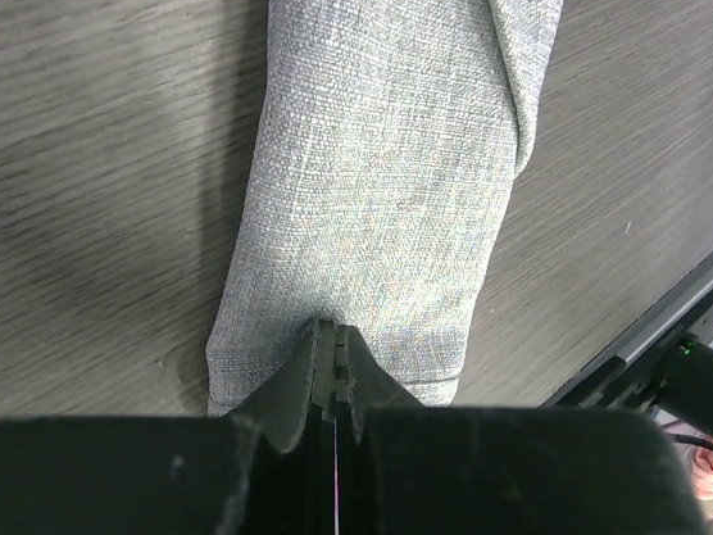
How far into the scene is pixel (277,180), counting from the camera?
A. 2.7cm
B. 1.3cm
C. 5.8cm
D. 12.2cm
D
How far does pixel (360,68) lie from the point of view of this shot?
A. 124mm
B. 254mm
A
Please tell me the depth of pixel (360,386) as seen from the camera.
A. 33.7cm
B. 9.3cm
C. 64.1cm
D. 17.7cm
B
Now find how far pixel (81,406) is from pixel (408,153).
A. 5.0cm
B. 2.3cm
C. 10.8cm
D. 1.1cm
C
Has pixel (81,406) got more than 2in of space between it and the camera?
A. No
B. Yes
B
